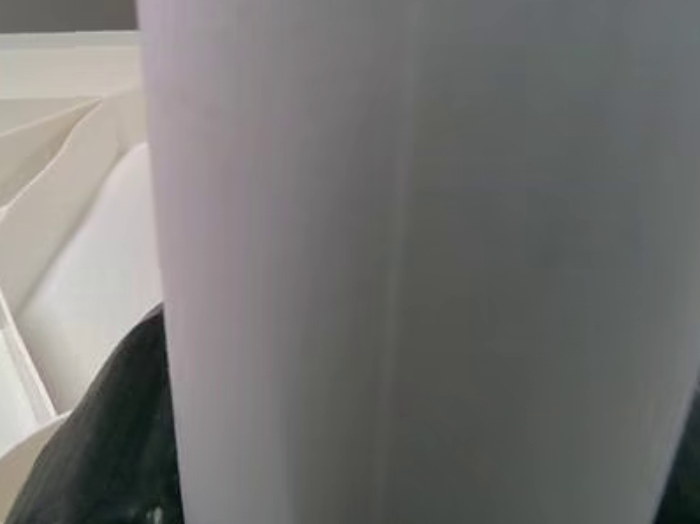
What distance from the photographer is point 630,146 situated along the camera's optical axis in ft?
0.160

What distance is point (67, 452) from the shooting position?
0.199 ft

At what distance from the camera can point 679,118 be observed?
50 millimetres

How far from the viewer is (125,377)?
6.7cm

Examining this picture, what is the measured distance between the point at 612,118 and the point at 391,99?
0.58 inches

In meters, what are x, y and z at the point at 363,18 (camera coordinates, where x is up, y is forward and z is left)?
(0.015, 0.044, -0.001)

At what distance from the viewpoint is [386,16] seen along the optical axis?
0.143 feet

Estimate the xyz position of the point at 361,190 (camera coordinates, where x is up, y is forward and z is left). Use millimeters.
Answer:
(5, 49, -1)

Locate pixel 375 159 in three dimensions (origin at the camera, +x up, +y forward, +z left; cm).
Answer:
(0.7, 4.7, -0.2)

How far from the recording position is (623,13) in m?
0.044

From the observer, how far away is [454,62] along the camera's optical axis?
45 millimetres

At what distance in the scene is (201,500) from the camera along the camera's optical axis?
0.191ft

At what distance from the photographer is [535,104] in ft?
0.150
